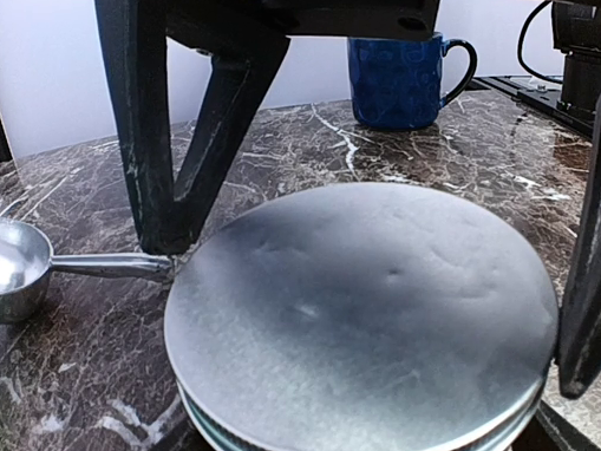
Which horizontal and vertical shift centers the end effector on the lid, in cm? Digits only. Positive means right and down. (-0.2, -4.1)
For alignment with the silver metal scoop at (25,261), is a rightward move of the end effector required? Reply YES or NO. NO
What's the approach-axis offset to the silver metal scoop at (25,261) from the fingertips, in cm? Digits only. 7.5
